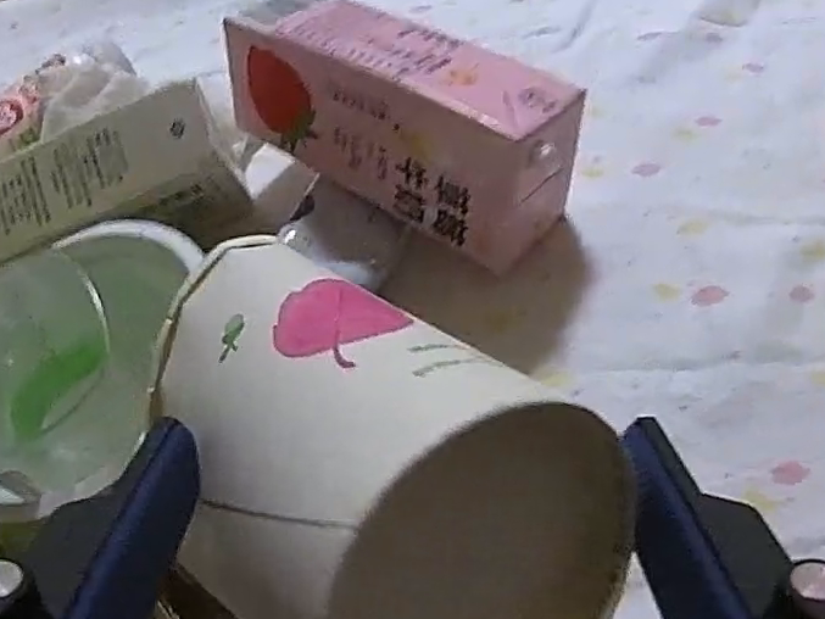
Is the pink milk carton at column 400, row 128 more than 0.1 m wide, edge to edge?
No
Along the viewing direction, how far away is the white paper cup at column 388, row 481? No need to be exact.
Approximately 9 cm.
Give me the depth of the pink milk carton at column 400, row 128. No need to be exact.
That's 22 cm.
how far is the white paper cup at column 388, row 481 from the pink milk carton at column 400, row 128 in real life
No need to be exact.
Somewhere around 15 cm.
